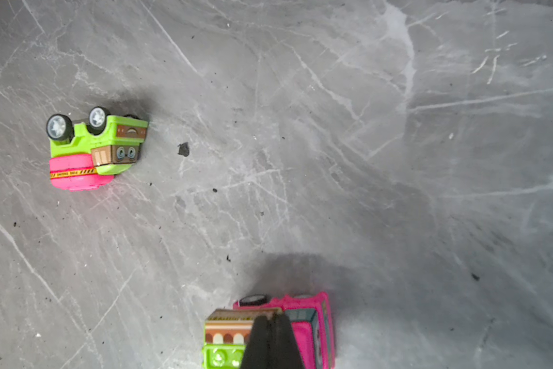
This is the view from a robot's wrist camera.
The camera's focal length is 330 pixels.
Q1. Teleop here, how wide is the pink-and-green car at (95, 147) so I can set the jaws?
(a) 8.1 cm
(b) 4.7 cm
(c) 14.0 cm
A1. (b)

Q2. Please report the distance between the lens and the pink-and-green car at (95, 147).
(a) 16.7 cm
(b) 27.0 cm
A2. (a)

